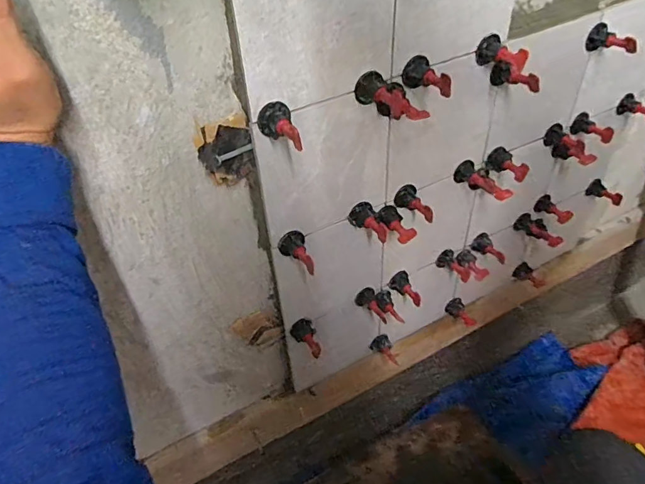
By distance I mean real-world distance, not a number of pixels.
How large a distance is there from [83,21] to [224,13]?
10.4 cm

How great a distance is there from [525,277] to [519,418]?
37.1 centimetres

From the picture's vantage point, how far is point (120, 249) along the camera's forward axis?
1.389 feet

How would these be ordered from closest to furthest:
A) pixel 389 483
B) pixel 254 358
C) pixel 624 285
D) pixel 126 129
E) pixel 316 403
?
pixel 126 129, pixel 254 358, pixel 316 403, pixel 389 483, pixel 624 285

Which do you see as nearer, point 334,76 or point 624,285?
point 334,76

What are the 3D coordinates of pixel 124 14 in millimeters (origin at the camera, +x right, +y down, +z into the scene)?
(-143, -163, 317)

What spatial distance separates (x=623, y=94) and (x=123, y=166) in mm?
693

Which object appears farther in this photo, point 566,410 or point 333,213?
point 566,410

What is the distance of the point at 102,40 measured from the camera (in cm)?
31.9

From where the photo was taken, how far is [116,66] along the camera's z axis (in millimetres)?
333

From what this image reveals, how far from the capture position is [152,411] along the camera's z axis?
56.5cm

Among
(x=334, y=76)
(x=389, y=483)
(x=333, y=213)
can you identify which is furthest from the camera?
(x=389, y=483)

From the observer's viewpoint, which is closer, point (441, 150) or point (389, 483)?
point (441, 150)

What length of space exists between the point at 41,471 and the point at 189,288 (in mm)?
255

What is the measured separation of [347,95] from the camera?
0.43 m

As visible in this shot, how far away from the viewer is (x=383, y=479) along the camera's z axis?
3.156 ft

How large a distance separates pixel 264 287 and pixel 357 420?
0.56 metres

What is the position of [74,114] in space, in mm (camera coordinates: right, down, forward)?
(-190, -98, 336)

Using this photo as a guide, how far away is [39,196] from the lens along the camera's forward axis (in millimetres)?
268

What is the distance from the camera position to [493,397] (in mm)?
1025

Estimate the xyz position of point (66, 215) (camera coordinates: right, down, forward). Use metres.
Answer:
(-0.167, -0.018, 0.286)

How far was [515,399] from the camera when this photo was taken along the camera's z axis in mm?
1040

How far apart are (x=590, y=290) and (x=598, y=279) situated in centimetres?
3.7
